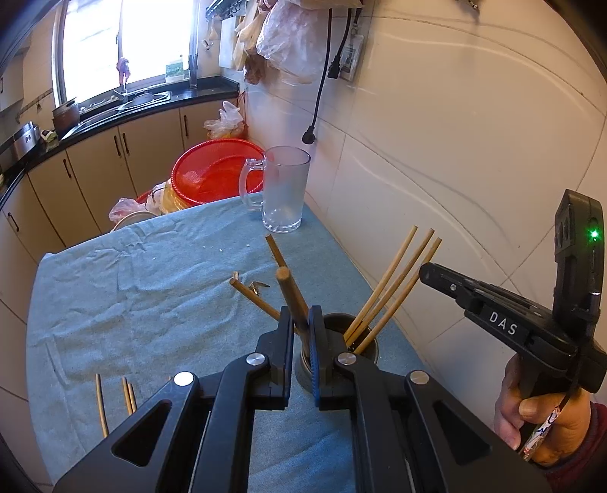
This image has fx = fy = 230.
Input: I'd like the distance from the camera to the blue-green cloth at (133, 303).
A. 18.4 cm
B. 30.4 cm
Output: B
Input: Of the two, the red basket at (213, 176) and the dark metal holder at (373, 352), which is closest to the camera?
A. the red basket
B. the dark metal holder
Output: B
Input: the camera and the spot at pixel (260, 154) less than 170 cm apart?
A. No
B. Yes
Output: B
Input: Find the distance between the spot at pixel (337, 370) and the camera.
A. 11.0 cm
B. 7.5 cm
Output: B
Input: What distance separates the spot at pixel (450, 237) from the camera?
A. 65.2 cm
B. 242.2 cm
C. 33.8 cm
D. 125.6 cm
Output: C
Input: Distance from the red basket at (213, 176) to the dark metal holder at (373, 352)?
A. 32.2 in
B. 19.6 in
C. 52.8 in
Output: A
